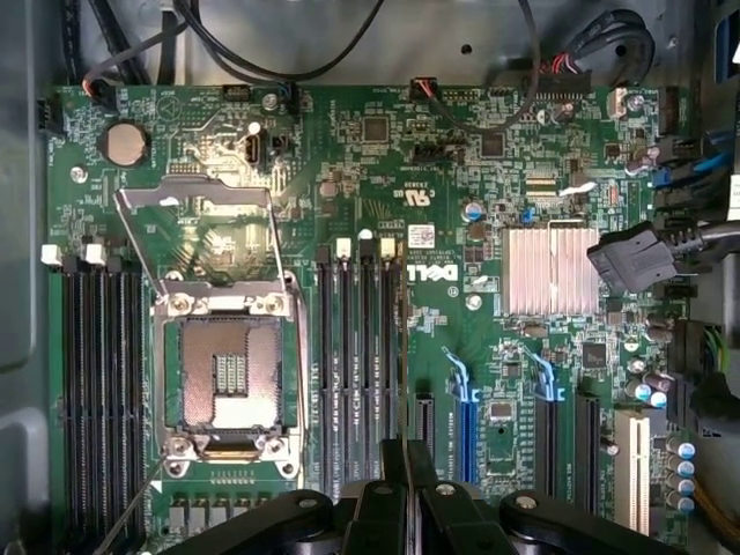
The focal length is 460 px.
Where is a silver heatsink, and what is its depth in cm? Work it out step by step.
Pixel: (550, 278)
Opposite edges: (551, 227), (551, 313)
Size in pixels = 313 - 227 = 86 px
Actual size: about 4.2 cm
Depth = focal length * actual size / size in pixels = 460 * 4.2 / 86 = 22.5 cm
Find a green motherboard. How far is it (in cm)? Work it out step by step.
Pixel: (306, 274)
Opposite edges: (51, 321), (684, 311)
Size in pixels = sqrt((684 - 51)^2 + (321 - 311)^2) = 633 px
Actual size: about 32.2 cm
Depth = focal length * actual size / size in pixels = 460 * 32.2 / 633 = 23.4 cm
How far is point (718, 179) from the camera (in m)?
0.195
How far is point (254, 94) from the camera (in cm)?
22.7
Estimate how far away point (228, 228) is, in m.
0.229
